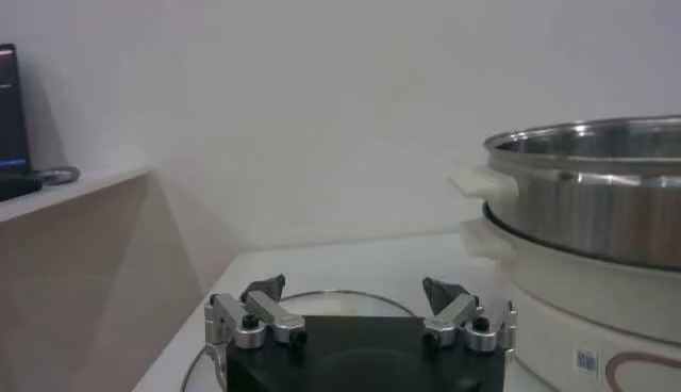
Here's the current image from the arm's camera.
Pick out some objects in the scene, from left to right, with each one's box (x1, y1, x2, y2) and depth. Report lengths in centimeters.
glass pot lid: [181, 290, 415, 392], 40.2 cm
stainless steel steamer pot: [451, 116, 681, 271], 23.3 cm
white electric cooker: [459, 210, 681, 392], 26.6 cm

